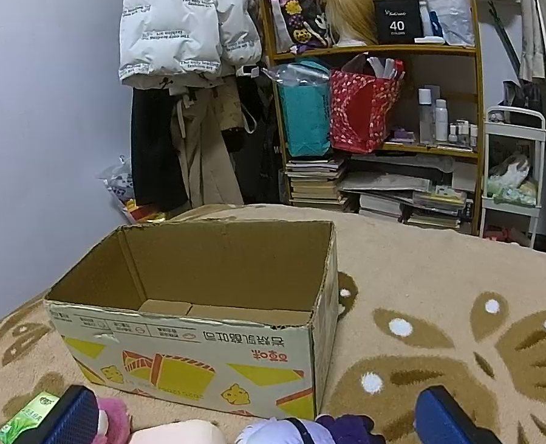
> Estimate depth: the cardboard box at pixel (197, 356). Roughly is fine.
I'd estimate 10 inches.
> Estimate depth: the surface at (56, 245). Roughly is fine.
I'd estimate 48 inches.
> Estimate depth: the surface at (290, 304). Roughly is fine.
I'd estimate 16 inches.
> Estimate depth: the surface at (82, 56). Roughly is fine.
I'd estimate 47 inches.
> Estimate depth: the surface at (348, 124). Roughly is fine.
I'd estimate 44 inches.
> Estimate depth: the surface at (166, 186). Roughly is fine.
I'd estimate 52 inches.
